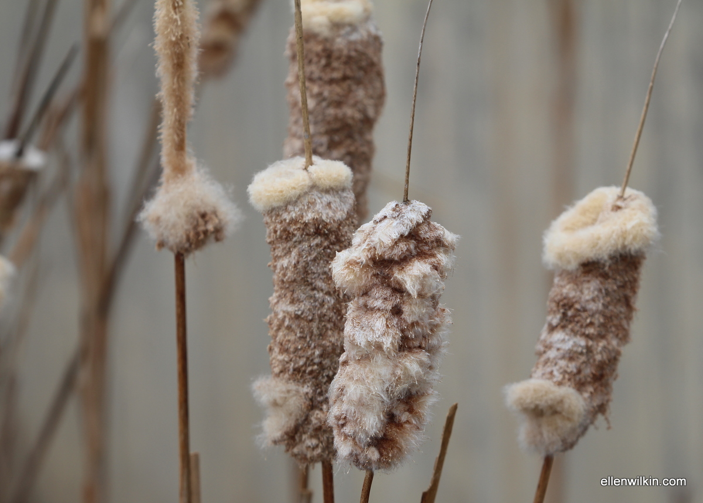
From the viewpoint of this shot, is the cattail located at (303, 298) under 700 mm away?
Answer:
yes
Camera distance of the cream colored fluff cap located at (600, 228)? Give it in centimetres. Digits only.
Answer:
34.0
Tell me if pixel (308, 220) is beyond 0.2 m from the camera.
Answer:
yes
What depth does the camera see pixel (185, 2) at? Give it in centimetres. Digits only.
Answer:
31.5
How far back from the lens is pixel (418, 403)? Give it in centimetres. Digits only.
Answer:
29.2
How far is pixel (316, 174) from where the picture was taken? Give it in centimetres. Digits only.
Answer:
30.9
